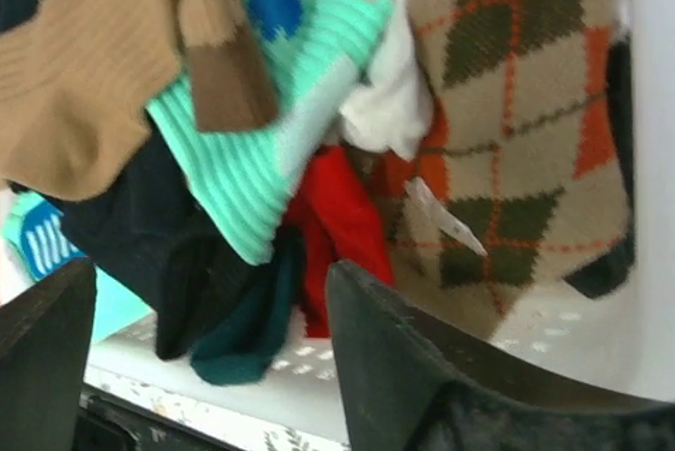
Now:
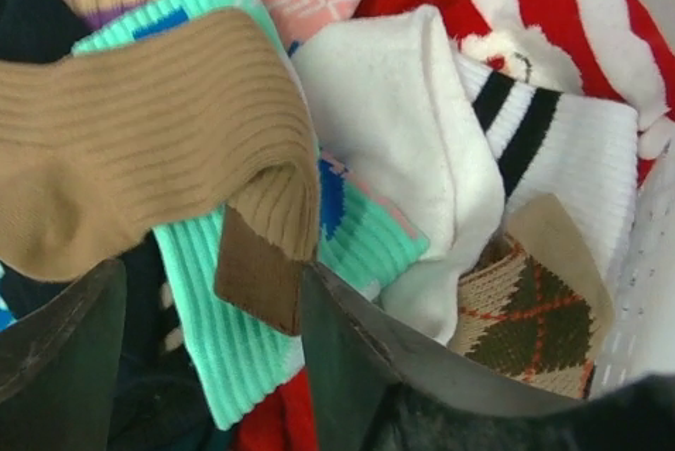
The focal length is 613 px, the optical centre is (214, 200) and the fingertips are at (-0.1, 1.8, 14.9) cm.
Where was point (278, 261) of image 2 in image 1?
[216, 58]
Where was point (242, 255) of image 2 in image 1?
[202, 79]
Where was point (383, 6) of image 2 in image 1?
out of view
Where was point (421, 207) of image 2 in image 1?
out of view
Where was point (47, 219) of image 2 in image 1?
[65, 143]
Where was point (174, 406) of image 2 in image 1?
[223, 272]
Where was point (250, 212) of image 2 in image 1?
[186, 30]
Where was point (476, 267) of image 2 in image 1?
out of view
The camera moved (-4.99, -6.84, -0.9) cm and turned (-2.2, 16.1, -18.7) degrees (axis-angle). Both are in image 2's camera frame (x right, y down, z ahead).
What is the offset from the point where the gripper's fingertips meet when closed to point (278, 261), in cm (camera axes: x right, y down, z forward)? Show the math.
In image 1: (216, 58)
Lens distortion: small
With the camera's turn undone = (216, 58) rotated by (2.2, -16.1, 18.7) degrees = (94, 9)
Disparity in y = 9 - 261 = -252 px
Pixels from centre = 9 - 200 = -191 px
Depth = (focal length * move down - pixels from centre * move ahead) / disparity = (613 * (-6.84) - (-191) * (-0.9)) / (-252) = (-4192.92 - 171.9) / (-252) = -4364.82 / (-252) = 17.3 cm
Right of the camera = (x - centre x) * depth / focal length = (278 - 214) * 17.3 / 613 = 1.8 cm
Down from the camera = (y - centre y) * depth / focal length = (261 - 200) * 17.3 / 613 = 1.7 cm
Offset = (right, down, depth) - fingertips = (1.8, 1.7, 17.3) - (-0.1, 1.8, 14.9) = (1.9, -0.1, 2.4) cm
Is that point where the fingertips would close? no
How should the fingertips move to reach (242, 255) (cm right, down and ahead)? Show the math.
In image 1: (202, 79)
Lens distortion: small
With the camera's turn undone = (202, 79) rotated by (2.2, -16.1, 18.7) degrees = (73, 24)
Disparity in y = 24 - 255 = -231 px
Pixels from centre = 24 - 200 = -176 px
Depth = (focal length * move down - pixels from centre * move ahead) / disparity = (613 * (-6.84) - (-176) * (-0.9)) / (-231) = (-4192.92 - 158.4) / (-231) = -4351.32 / (-231) = 18.8 cm
Right of the camera = (x - centre x) * depth / focal length = (242 - 214) * 18.8 / 613 = 0.9 cm
Down from the camera = (y - centre y) * depth / focal length = (255 - 200) * 18.8 / 613 = 1.7 cm
Offset = (right, down, depth) - fingertips = (0.9, 1.7, 18.8) - (-0.1, 1.8, 14.9) = (1.0, -0.1, 3.9) cm
Is that point where the fingertips would close? no
